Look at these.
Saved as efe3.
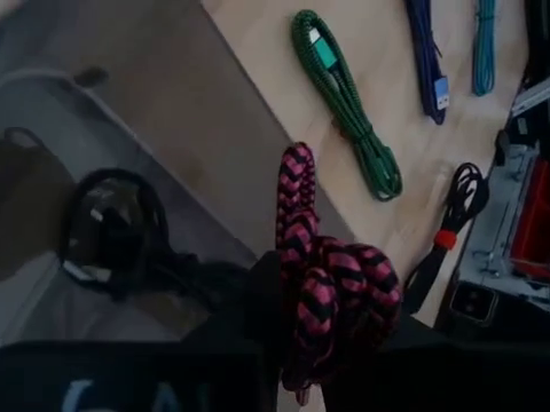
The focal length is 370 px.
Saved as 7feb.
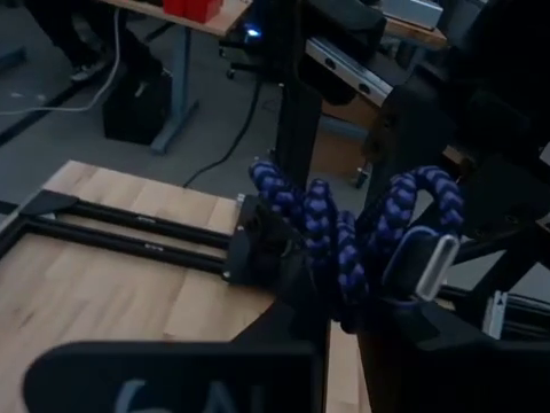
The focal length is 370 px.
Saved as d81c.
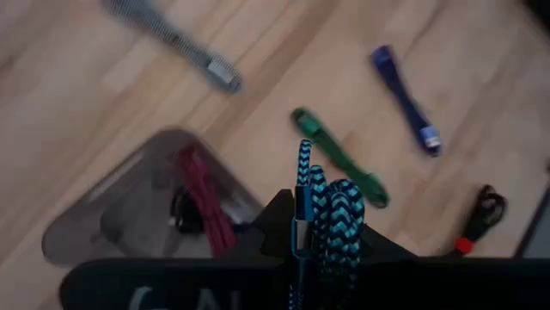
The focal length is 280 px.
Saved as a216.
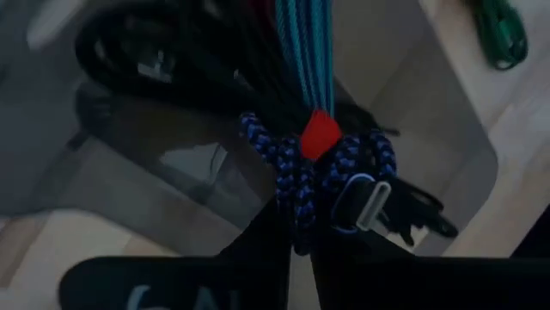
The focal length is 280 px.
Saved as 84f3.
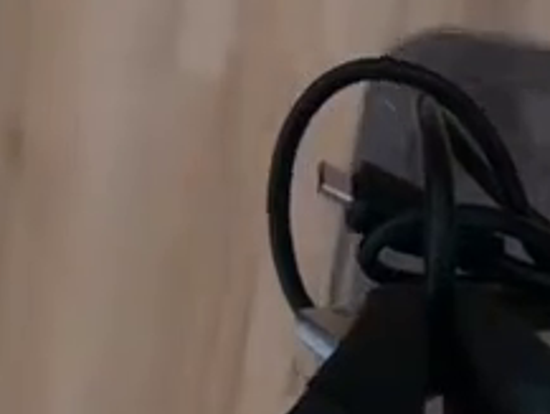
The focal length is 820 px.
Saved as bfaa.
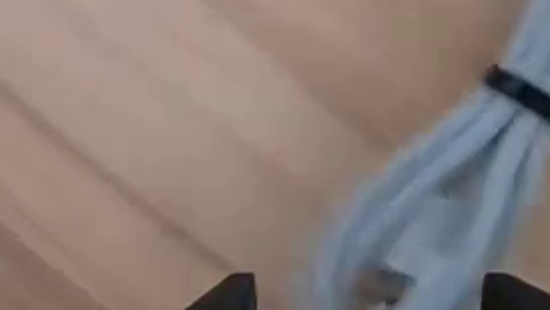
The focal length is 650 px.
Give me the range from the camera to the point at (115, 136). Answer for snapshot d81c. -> Roughly 28.7 centimetres from the viewpoint.
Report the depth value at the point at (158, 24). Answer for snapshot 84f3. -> Close to 35.1 centimetres.
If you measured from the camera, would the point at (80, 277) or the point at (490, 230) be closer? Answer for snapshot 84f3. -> The closer one is the point at (490, 230).
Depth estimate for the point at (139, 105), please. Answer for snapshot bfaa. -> Estimated at 13.5 centimetres.
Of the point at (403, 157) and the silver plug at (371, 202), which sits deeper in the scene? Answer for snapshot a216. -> The point at (403, 157), I'd say.
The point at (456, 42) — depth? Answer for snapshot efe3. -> 39.6 centimetres from the camera.
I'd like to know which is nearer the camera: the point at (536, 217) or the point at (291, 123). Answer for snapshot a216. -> The point at (291, 123) is nearer.
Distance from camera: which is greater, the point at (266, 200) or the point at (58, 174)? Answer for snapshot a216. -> I think the point at (266, 200).
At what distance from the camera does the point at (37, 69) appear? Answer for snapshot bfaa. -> 13.8 centimetres from the camera.
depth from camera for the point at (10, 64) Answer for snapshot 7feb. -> It's 265.8 centimetres away.
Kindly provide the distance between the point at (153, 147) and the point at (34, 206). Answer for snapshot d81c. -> It's about 12.1 centimetres.
